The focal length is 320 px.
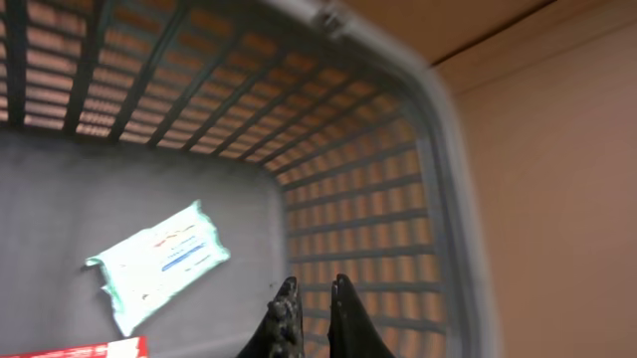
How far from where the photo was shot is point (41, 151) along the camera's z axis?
29.5 cm

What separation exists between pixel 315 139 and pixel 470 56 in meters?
0.333

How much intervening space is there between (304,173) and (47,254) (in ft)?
0.890

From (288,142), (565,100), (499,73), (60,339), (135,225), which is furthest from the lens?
(499,73)

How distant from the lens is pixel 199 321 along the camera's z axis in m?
0.351

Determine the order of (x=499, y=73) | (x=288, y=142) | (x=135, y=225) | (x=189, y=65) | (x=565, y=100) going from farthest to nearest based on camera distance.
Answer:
(x=499, y=73)
(x=565, y=100)
(x=288, y=142)
(x=135, y=225)
(x=189, y=65)

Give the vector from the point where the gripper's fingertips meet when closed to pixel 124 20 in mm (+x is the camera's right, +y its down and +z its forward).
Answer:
(-115, -129, 96)

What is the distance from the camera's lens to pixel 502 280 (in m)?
0.517

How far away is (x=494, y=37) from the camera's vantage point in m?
0.494

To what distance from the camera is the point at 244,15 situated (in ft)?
0.657

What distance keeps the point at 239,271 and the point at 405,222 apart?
0.211m

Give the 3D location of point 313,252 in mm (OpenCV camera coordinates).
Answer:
(-8, 92, 410)

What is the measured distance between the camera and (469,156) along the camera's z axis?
1.898ft

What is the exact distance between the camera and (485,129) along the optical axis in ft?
1.854

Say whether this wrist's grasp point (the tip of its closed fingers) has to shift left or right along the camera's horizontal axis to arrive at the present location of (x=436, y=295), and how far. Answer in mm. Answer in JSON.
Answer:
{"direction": "right", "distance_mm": 108}

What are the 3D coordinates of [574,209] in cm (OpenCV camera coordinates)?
(36.6, 4.3, 45.8)

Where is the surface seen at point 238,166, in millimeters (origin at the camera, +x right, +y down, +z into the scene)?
(-106, -17, 424)

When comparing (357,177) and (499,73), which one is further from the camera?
(499,73)

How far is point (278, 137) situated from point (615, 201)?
0.453m

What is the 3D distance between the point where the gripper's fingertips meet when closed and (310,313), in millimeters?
332

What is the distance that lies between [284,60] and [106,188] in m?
0.227

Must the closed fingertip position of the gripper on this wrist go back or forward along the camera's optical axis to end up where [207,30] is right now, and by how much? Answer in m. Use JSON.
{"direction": "forward", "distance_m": 0.112}

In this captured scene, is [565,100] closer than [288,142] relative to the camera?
No

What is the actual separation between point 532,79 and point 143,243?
60.5cm

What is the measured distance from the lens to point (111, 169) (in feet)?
1.080

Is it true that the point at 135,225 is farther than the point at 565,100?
No

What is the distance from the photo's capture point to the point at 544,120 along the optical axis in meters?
0.500
